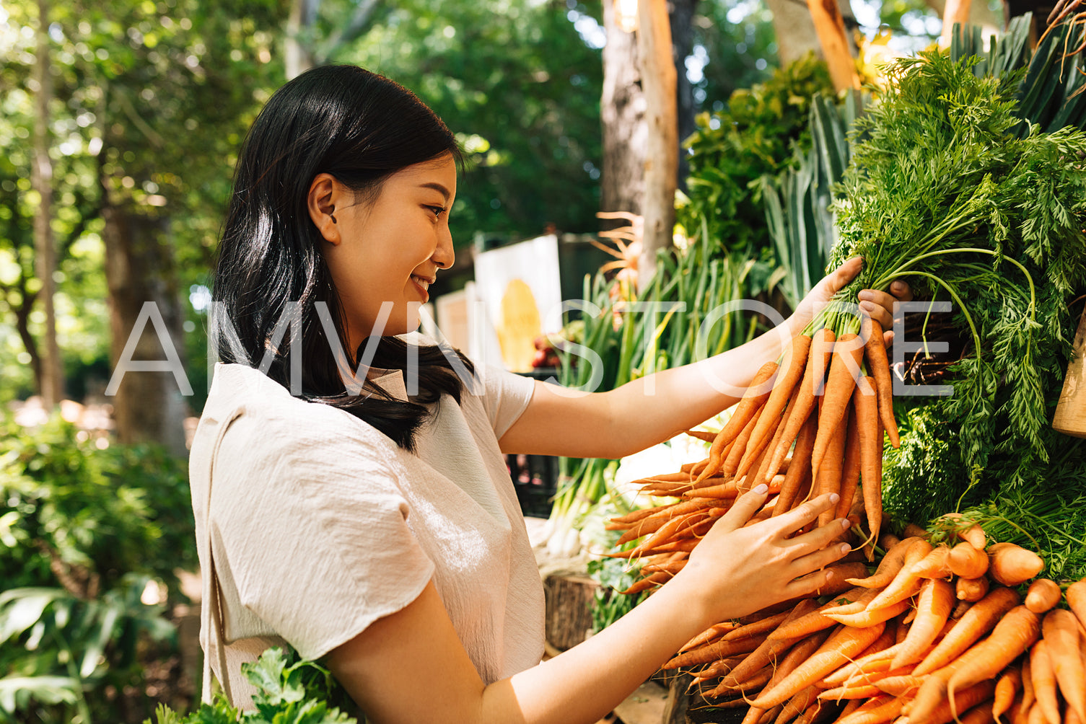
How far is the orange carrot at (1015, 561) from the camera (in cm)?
85.1
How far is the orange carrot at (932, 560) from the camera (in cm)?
89.4
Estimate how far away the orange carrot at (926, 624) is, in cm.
86.8
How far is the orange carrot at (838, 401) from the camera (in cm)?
100.7
